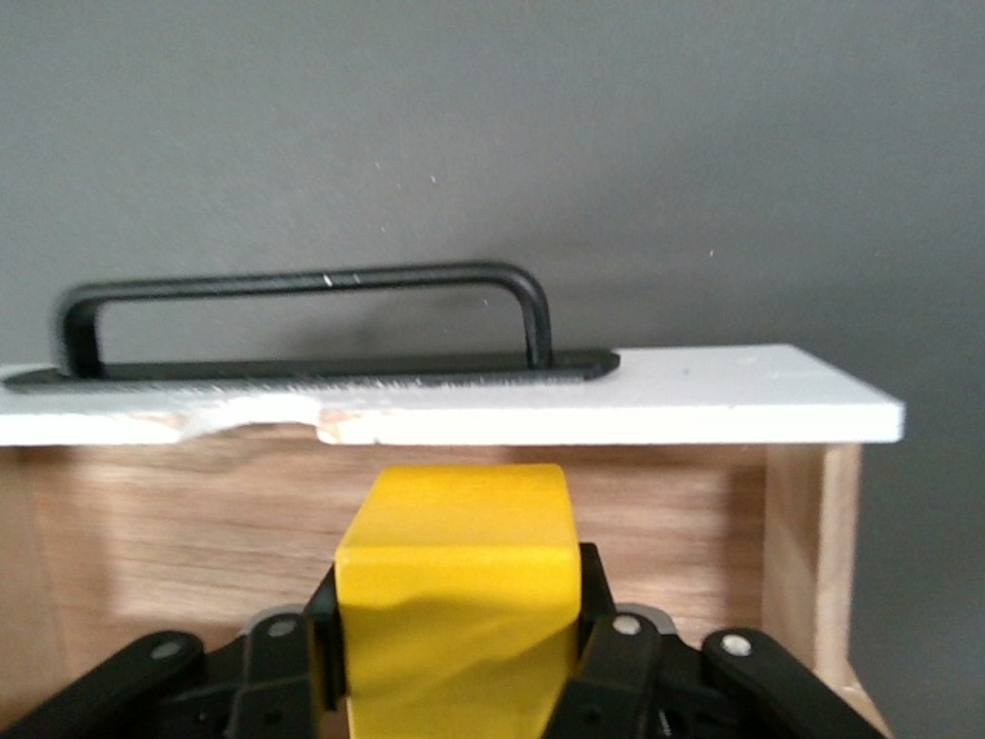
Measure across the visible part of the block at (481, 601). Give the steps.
Real size: about 4.9 cm
Opposite edges: (340, 601), (579, 601)
Size in the image = 579 - 340 = 239 px
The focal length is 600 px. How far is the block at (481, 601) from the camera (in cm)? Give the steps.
Distance = focal length * real size / size in the image = 600 * 4.9 / 239 = 12.3 cm
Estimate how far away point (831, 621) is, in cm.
16.7
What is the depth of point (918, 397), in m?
0.314
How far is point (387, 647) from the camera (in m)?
0.125
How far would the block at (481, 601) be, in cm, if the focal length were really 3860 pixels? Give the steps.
Distance = focal length * real size / size in the image = 3860 * 4.9 / 239 = 79.1 cm
